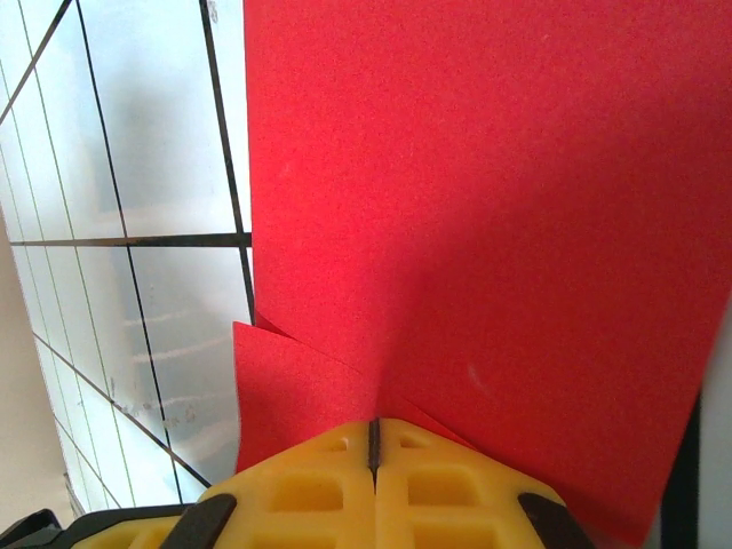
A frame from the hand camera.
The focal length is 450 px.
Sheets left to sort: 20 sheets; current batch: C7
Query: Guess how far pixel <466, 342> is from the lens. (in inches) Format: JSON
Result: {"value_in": 3}
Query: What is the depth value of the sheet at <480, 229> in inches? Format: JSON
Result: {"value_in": 3}
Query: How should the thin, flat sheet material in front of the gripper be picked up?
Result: Pinch it gently by a loose corner or edge so it doesn't crease or tear.
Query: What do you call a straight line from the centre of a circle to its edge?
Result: It is called a radius.
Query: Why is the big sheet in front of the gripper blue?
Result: It's red, not blue.
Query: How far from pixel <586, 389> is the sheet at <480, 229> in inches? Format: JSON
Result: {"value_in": 1}
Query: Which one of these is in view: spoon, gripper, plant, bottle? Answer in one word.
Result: Gripper
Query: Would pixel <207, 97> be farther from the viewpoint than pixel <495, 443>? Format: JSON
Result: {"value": true}
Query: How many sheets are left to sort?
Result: There are 20 sheets left to sort.
